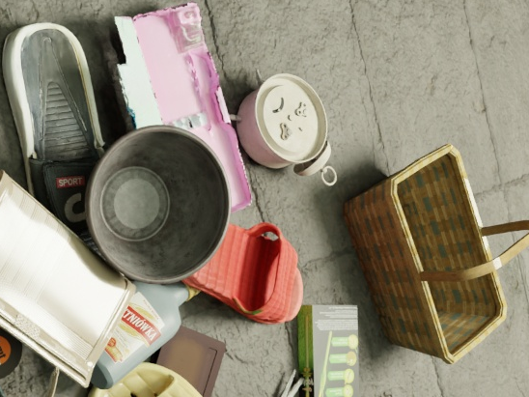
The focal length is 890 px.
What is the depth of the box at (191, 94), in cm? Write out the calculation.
Edge pixels: (172, 7), (232, 212)
Real span ≈ 22.7 cm
Span in pixels = sqrt((232 - 172)^2 + (212 - 7)^2) = 214 px
Distance = focal length * real span / span in pixels = 890 * 22.7 / 214 = 94.4 cm
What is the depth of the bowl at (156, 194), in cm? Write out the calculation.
Edge pixels: (156, 125), (156, 283)
Real span ≈ 15.0 cm
Span in pixels = 283 - 125 = 158 px
Distance = focal length * real span / span in pixels = 890 * 15.0 / 158 = 84.5 cm
